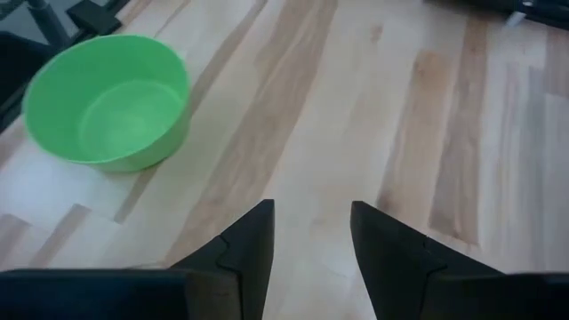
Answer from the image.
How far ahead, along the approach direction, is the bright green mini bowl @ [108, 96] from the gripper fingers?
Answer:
169 mm.
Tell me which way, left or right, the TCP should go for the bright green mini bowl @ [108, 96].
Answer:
Left.
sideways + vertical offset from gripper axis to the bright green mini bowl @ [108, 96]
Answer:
Left: 177 mm and up: 21 mm.
